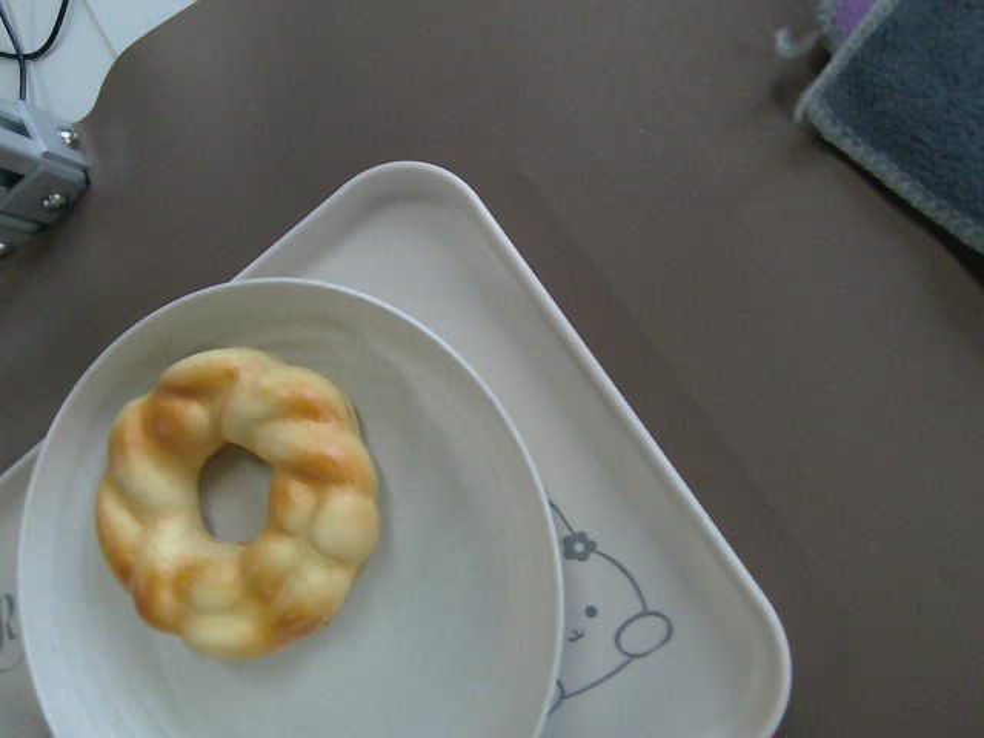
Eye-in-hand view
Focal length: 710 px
- Is the donut more than 20 cm in width? Yes or no?
= No.
